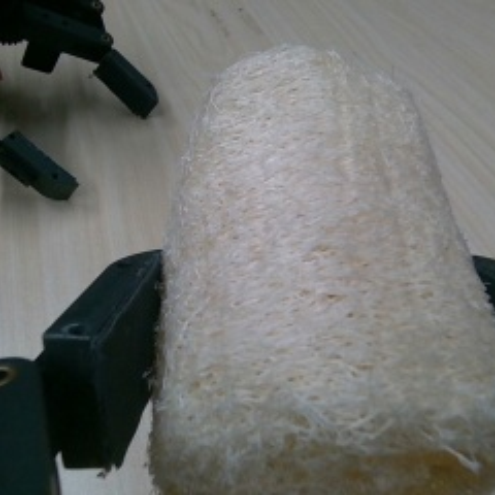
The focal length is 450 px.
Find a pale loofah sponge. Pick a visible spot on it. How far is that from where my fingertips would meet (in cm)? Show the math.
Where the fingertips would meet: pixel (302, 273), depth ≈ 11.2 cm
Pale loofah sponge: pixel (339, 386), depth ≈ 5.9 cm
Forward = object depth - fingertip depth = 5.9 - 11.2 = -5.3 cm
Right of the fingertips ≈ 0.1 cm
Down from the fingertips ≈ 1.2 cm
Total distance = √(forward² + right² + down²) = √((-5.3)² + 0.1² + 1.2²) = 5.4 cm
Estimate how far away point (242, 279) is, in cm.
7.1
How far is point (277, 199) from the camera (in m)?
0.08
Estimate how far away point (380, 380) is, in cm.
6.0
